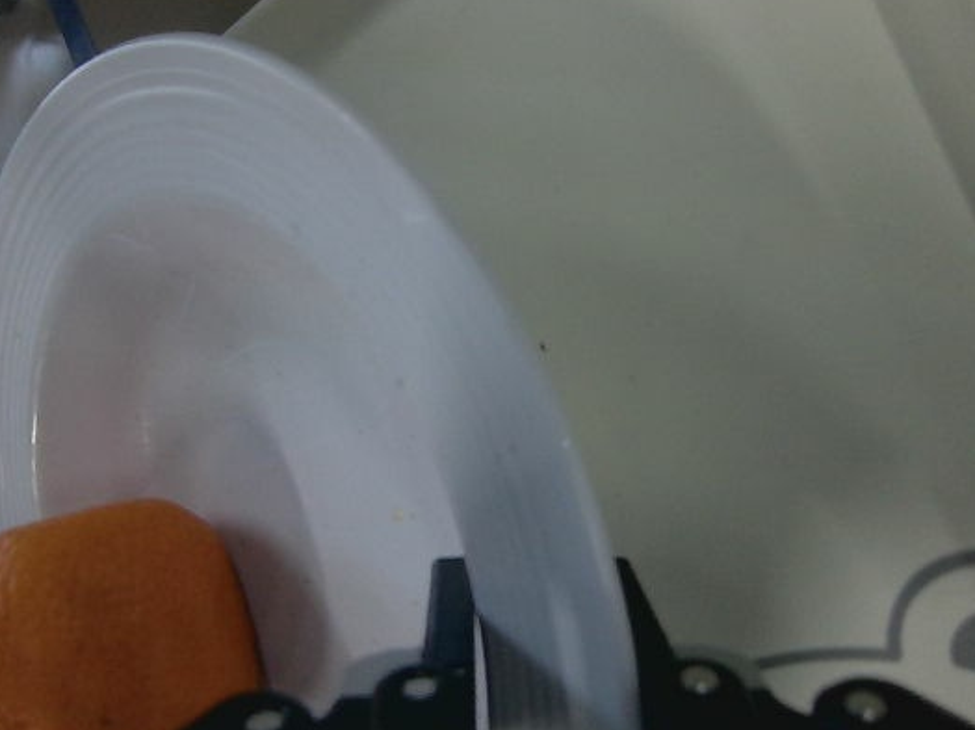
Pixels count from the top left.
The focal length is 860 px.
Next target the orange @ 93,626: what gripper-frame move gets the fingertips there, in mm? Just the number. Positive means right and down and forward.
(-92, 16, 24)
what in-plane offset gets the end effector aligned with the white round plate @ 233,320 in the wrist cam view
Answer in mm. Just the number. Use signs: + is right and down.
(-69, -47)
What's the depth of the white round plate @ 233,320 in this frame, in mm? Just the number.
211
